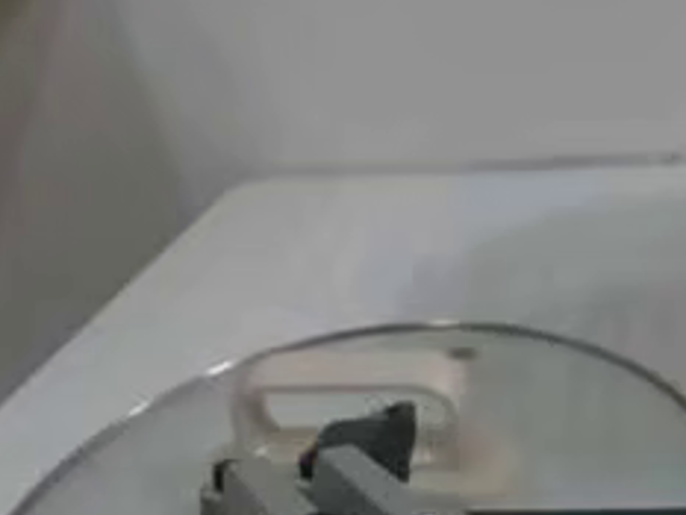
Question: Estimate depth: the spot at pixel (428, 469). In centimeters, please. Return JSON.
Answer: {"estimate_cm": 35.4}

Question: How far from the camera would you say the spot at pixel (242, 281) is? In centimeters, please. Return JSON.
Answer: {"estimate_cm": 60.3}

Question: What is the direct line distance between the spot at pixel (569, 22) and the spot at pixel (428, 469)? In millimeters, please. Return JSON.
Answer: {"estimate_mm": 405}

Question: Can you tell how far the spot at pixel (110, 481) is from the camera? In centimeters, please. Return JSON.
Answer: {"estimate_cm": 44.0}

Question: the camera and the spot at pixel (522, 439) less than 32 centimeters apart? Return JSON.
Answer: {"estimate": false}

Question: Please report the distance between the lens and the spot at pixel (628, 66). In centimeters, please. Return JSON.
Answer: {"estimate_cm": 65.5}

